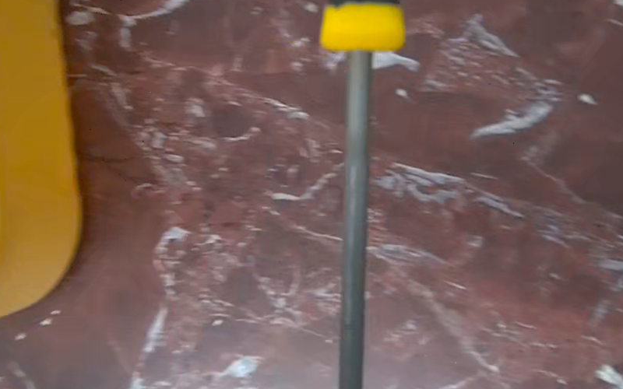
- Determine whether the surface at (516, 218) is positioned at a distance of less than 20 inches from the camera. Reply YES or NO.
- YES
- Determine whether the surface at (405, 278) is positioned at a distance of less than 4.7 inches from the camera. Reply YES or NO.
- NO
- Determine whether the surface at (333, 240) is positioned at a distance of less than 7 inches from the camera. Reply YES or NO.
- NO
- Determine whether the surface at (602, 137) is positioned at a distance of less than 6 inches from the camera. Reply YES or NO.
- NO
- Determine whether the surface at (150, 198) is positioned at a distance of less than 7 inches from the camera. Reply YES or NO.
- NO
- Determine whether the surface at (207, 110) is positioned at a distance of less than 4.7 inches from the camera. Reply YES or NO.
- NO
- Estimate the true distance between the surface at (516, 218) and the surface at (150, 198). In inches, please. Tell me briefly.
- The straight-line distance between the surface at (516, 218) and the surface at (150, 198) is 6.5 inches.
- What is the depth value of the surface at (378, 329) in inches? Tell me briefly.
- The surface at (378, 329) has a depth from the camera of 8.9 inches.
